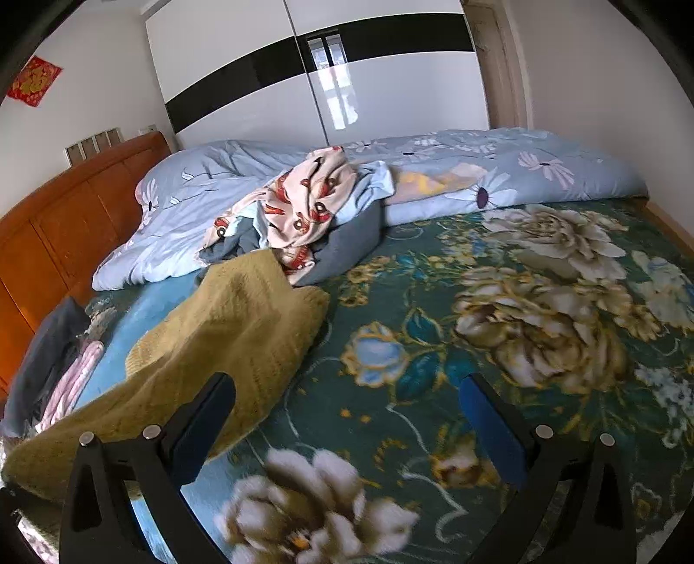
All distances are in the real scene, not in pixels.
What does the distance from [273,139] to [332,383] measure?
5.417 ft

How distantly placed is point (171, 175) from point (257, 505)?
118.5cm

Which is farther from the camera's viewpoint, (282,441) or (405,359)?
(405,359)

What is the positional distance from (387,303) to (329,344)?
0.087 metres

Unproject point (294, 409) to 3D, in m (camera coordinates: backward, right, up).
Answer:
(-0.244, -0.051, -0.110)

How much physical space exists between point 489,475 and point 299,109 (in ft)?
5.723

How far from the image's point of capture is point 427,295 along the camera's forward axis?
31.8 centimetres

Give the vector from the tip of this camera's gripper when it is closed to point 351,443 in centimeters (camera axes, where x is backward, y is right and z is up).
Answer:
(-7.4, 0.3, -8.7)

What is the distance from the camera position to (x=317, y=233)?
0.425 meters

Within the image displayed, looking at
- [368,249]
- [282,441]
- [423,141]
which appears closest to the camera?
[282,441]

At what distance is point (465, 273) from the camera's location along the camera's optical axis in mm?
328

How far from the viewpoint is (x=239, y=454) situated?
0.703ft

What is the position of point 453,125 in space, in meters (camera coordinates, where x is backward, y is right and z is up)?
(-1.241, 0.631, 1.019)

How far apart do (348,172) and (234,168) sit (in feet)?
2.200

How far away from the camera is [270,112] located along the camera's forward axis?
1301 millimetres

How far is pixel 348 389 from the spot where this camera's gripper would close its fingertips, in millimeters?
131

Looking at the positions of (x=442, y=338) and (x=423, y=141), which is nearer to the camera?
(x=442, y=338)

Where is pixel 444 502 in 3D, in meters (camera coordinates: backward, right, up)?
(-0.143, 0.072, -0.149)

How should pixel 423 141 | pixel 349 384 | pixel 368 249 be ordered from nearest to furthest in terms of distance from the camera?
pixel 349 384 → pixel 368 249 → pixel 423 141

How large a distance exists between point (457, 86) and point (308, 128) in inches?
36.87

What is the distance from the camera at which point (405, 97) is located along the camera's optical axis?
1182 millimetres

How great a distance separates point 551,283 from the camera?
267 millimetres

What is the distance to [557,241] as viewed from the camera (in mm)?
319

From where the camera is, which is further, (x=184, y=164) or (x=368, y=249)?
(x=184, y=164)

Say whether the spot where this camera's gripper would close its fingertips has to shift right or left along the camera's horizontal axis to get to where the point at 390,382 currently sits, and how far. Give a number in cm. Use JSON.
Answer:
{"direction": "right", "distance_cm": 4.1}

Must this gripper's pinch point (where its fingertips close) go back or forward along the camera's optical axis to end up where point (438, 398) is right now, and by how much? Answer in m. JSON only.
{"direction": "forward", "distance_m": 0.084}

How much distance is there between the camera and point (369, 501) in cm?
15.9
